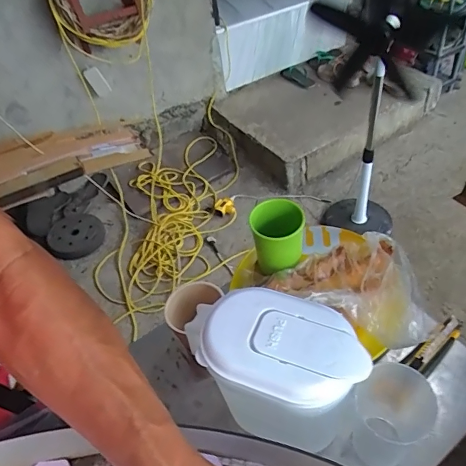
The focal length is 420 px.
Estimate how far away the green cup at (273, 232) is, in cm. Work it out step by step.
Edge pixels: (274, 198), (274, 273)
Real size ≈ 10.7 cm
Size in the image = 273 - 198 = 75 px
Depth = focal length · real size / size in the image = 420 · 10.7 / 75 = 59.9 cm
